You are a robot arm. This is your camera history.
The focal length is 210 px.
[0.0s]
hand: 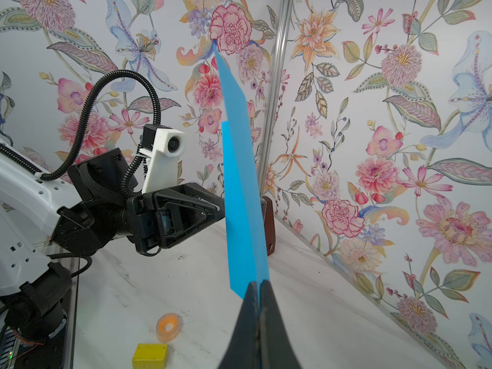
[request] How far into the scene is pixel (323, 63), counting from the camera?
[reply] 69.9 cm
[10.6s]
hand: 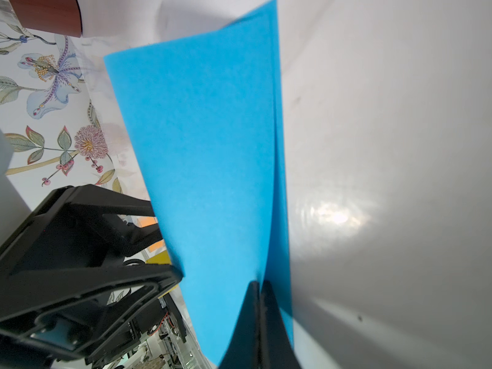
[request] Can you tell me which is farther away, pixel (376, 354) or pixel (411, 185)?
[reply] pixel (376, 354)
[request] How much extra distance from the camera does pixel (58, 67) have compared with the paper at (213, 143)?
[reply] 47.0 cm
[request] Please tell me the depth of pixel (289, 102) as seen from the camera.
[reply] 5.4 cm
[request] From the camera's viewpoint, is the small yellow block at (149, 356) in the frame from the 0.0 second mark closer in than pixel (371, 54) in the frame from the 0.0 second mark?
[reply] yes
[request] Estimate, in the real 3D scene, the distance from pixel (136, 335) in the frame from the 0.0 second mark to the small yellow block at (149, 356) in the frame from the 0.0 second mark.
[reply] 8.0 cm
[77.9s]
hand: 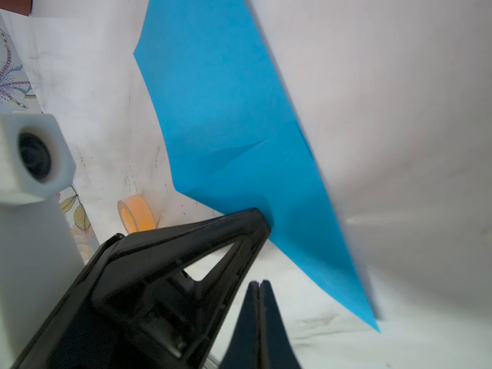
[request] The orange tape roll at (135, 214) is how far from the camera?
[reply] 23.0 cm
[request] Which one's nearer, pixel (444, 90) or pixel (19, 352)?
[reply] pixel (444, 90)
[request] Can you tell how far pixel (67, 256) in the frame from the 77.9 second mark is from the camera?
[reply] 11.1 cm
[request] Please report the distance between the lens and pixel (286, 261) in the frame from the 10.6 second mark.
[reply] 8.0 cm
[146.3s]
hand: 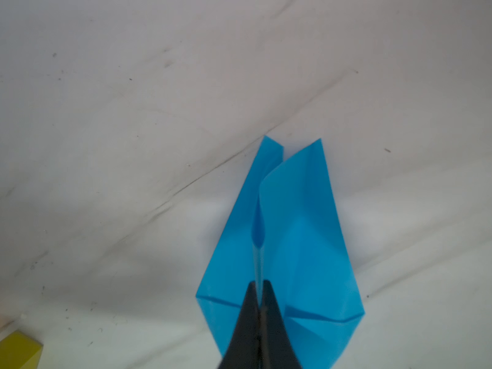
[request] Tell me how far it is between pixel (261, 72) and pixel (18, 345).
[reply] 28.8 cm
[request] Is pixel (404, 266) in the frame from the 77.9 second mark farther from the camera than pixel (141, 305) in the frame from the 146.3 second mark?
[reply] no
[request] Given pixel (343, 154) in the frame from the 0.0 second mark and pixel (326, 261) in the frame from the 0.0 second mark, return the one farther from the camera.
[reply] pixel (326, 261) in the frame from the 0.0 second mark
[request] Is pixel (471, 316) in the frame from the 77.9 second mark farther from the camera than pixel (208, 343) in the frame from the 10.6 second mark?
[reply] no
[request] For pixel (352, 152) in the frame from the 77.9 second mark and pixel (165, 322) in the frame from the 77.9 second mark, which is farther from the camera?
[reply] pixel (165, 322) in the frame from the 77.9 second mark
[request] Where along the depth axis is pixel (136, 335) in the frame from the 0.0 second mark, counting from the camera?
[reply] 49.1 cm
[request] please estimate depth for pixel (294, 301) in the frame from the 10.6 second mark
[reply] 8.7 cm
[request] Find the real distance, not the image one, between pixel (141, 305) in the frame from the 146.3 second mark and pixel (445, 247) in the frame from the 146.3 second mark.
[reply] 22.3 cm
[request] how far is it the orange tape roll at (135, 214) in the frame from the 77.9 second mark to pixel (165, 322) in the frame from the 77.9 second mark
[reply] 15.1 cm
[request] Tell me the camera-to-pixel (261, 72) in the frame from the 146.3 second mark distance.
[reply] 12.1 cm
